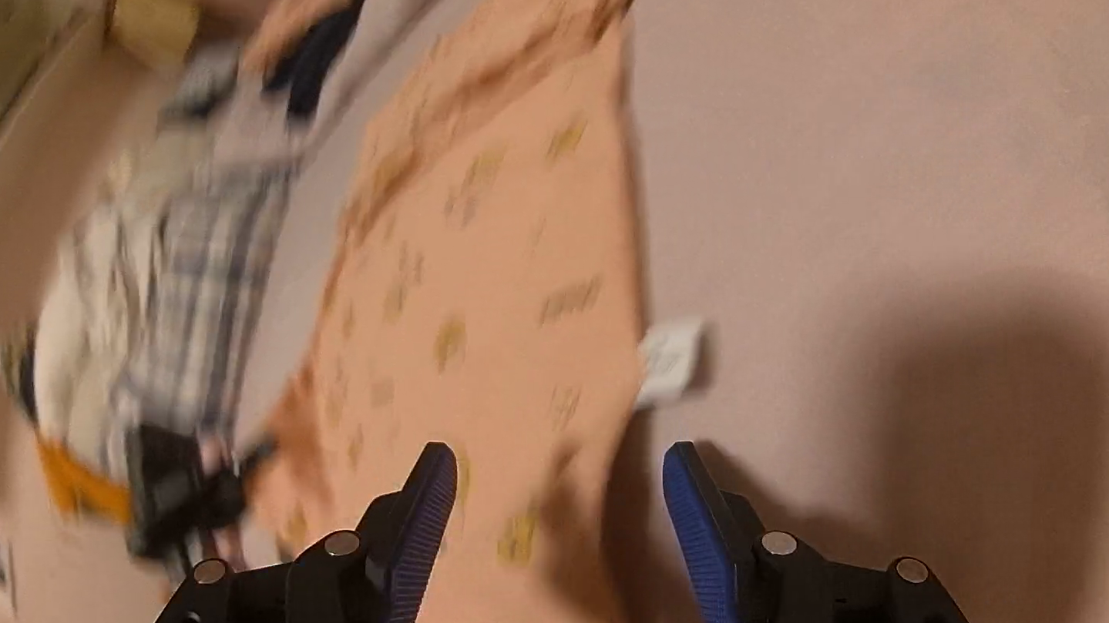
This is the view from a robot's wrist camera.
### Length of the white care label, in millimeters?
25

